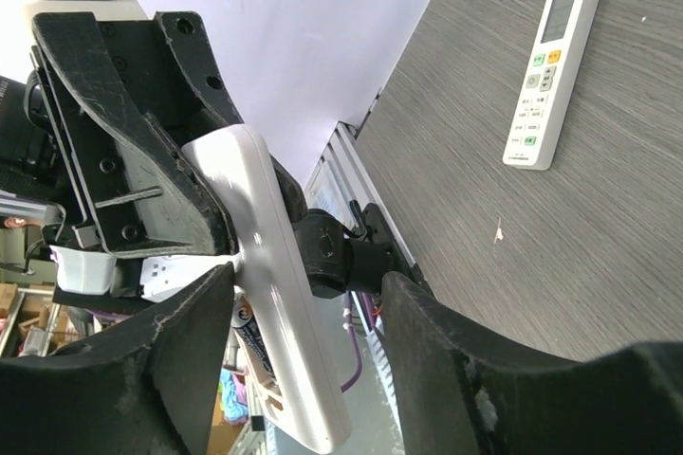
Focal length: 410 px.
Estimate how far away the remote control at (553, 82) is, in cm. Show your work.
Real span ≈ 3.8 cm
Opposite edges: (525, 74), (572, 88)
Span in the image = √((572 - 525)² + (88 - 74)²) = 49 px
Distance from the camera = focal length · real span / span in the image = 410 · 3.8 / 49 = 31.8 cm
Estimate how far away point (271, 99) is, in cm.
66.1
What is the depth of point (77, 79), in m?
0.154
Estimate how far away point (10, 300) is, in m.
3.467
